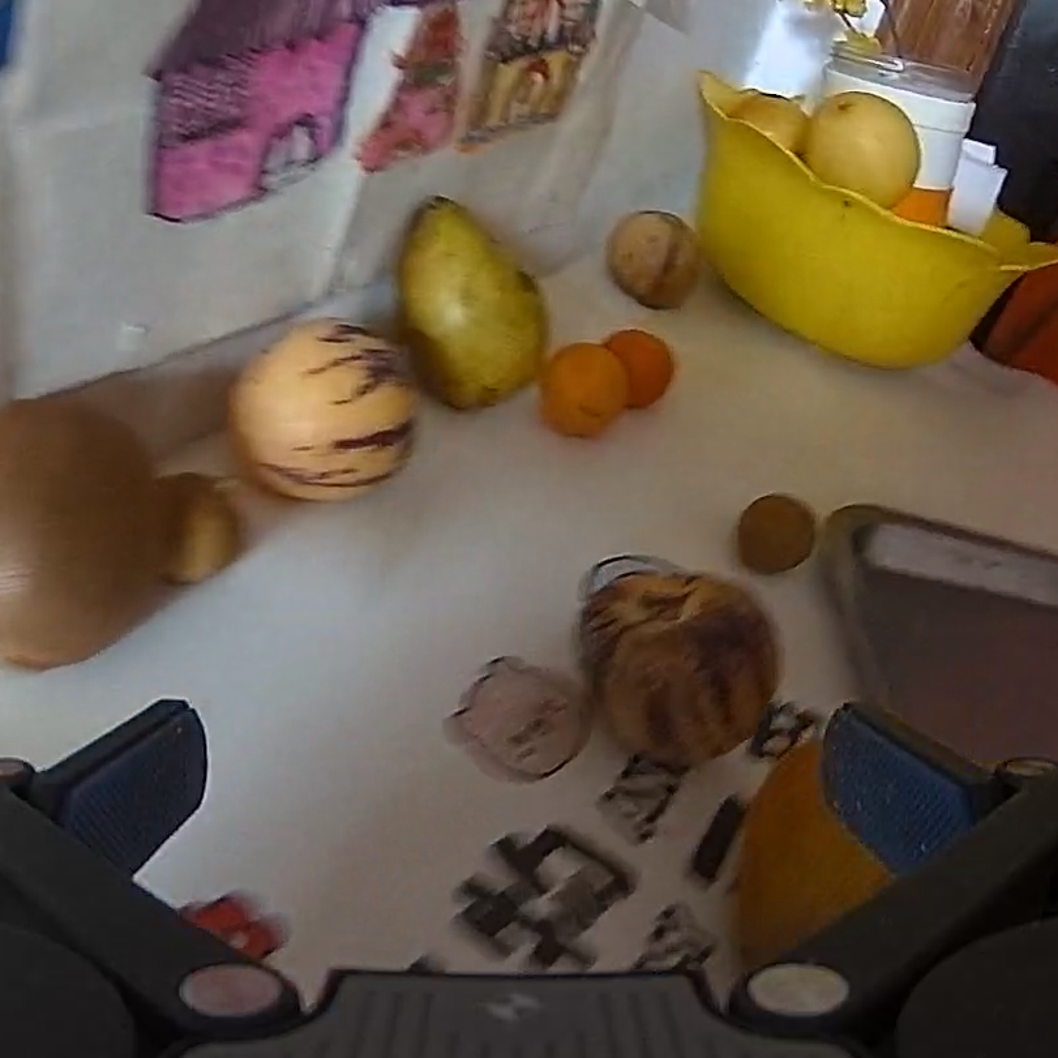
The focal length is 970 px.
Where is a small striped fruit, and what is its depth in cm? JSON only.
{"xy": [652, 260], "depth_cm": 45.9}
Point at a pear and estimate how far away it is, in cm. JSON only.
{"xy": [470, 309], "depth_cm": 32.0}
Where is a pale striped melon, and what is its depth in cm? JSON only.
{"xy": [324, 414], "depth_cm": 25.6}
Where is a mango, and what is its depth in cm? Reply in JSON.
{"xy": [793, 864], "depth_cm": 18.3}
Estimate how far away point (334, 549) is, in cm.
26.7
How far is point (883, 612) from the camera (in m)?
0.320
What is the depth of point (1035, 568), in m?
0.363
